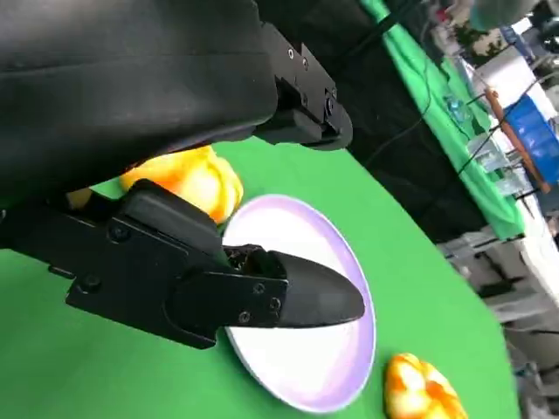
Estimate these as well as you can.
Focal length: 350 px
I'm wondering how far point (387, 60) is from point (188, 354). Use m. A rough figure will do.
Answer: That's roughly 0.77 m.
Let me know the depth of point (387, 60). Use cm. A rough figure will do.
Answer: Estimated at 79 cm.
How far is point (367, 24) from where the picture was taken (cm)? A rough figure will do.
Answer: It's about 76 cm away.
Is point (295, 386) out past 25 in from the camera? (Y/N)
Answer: N
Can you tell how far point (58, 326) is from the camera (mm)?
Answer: About 197 mm.
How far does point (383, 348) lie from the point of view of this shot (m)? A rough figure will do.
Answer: The depth is 0.39 m.
